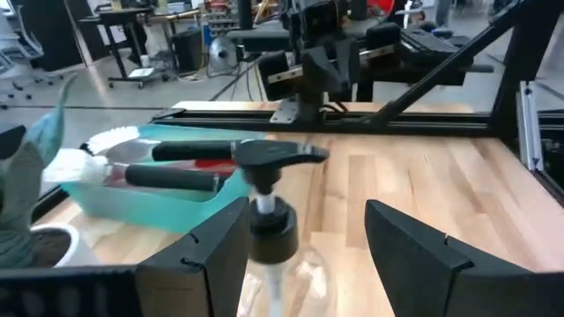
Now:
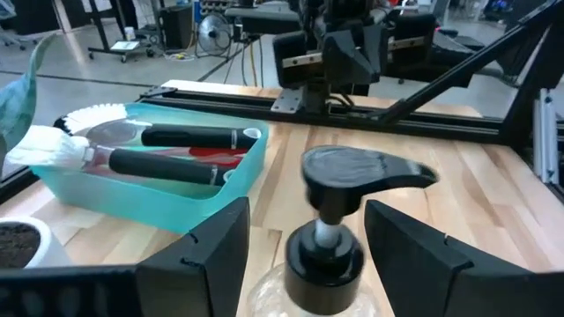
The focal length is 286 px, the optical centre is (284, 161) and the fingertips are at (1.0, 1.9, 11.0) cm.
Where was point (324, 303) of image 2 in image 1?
[272, 254]
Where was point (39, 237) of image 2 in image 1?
[70, 241]
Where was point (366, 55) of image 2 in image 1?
[337, 67]
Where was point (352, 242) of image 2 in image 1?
[288, 208]
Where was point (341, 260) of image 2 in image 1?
[279, 220]
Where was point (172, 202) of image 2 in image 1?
[179, 208]
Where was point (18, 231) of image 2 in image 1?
[53, 235]
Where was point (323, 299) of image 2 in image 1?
[271, 250]
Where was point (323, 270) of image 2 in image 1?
[268, 230]
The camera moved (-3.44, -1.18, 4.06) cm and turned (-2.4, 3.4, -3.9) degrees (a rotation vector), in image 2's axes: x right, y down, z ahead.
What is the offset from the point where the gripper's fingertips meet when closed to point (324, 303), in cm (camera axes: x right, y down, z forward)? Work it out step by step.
In image 1: (272, 254)
Lens distortion: small
With the camera's turn undone = (272, 254) rotated by (2.4, -3.4, 3.9) degrees = (249, 240)
Parallax in x = 249 - 324 = -75 px
Pixels from centre = 249 - 284 = -35 px
Depth = (focal length × move right - pixels from centre × move ahead) / parallax = (286 × (-3.44) - (-35) × 4.06) / (-75) = (-983.84 - (-142.1)) / (-75) = -841.74 / (-75) = 11.2 cm
Right of the camera = (x - centre x) × depth / focal length = (324 - 284) × 11.2 / 286 = 1.6 cm
Down from the camera = (y - centre y) × depth / focal length = (303 - 161) × 11.2 / 286 = 5.6 cm
Offset = (right, down, depth) - fingertips = (1.6, 5.6, 11.2) - (1.0, 1.9, 11.0) = (0.6, 3.7, 0.2) cm
Between the fingers? no
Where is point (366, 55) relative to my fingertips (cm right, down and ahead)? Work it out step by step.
In image 1: (337, 67)
Lens distortion: small
With the camera's turn undone = (337, 67) rotated by (2.4, -3.4, 3.9) degrees = (327, 58)
Parallax in x = 327 - 366 = -39 px
Pixels from centre = 327 - 284 = 43 px
Depth = (focal length × move right - pixels from centre × move ahead) / parallax = (286 × (-3.44) - 43 × 4.06) / (-39) = (-983.84 - 174.58) / (-39) = -1158.42 / (-39) = 29.7 cm
Right of the camera = (x - centre x) × depth / focal length = (366 - 284) × 29.7 / 286 = 8.5 cm
Down from the camera = (y - centre y) × depth / focal length = (55 - 161) × 29.7 / 286 = -11.0 cm
Offset = (right, down, depth) - fingertips = (8.5, -11.0, 29.7) - (1.0, 1.9, 11.0) = (7.5, -12.9, 18.7) cm
Between the fingers? no
